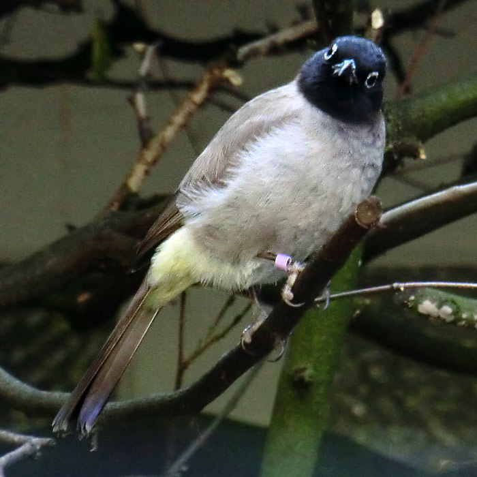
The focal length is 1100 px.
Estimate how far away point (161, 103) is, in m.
0.599
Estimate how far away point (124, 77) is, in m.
0.588
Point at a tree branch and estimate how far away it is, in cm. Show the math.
Position in the image: (420, 217)
Edge pixels: (364, 246), (476, 190)
Span in pixels = √((476 − 364)² + (246 − 190)²) = 125 px
Real span ≈ 5.3 cm
Distance from the camera = focal length × real span / span in pixels = 1100 × 5.3 / 125 = 46.6 cm
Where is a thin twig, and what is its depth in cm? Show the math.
Position in the image: (195, 103)
Edge pixels: (103, 212), (311, 22)
Span in pixels = √((311 − 103)² + (212 − 22)²) = 282 px
Real span ≈ 13.1 cm
Distance from the camera = focal length × real span / span in pixels = 1100 × 13.1 / 282 = 51.1 cm
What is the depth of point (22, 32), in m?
0.580
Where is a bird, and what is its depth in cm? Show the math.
Position in the image: (254, 199)
Edge pixels: (52, 425), (382, 52)
Span in pixels = √((382 − 52)² + (425 − 52)²) = 498 px
Real span ≈ 18.1 cm
Distance from the camera = focal length × real span / span in pixels = 1100 × 18.1 / 498 = 40.0 cm
